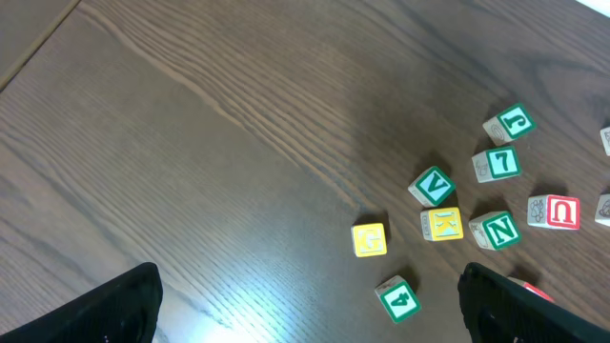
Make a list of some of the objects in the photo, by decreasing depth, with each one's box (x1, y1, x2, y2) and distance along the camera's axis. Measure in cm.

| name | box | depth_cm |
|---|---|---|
| green letter block | [483, 103, 537, 146] | 31.4 |
| green letter block | [409, 167, 455, 208] | 31.0 |
| yellow letter block | [352, 223, 387, 257] | 30.5 |
| yellow letter block | [421, 208, 463, 241] | 30.3 |
| green letter block | [469, 212, 521, 251] | 29.8 |
| red letter block | [527, 195, 580, 230] | 29.8 |

